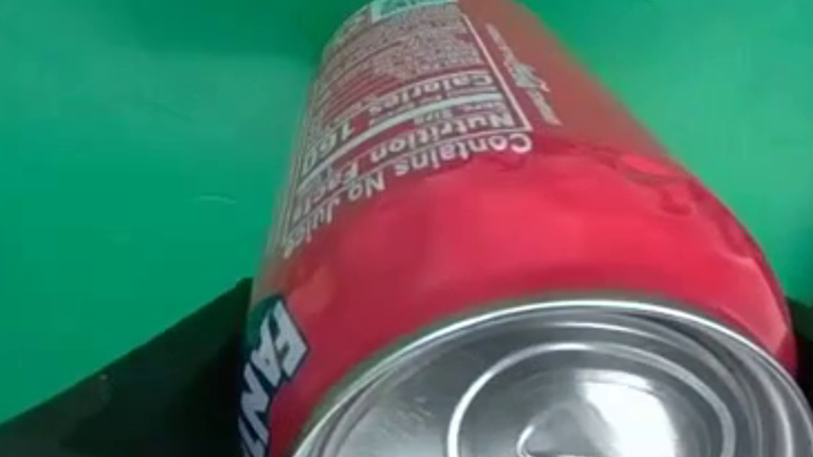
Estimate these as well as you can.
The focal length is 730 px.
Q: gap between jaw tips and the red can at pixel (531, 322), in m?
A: 0.045
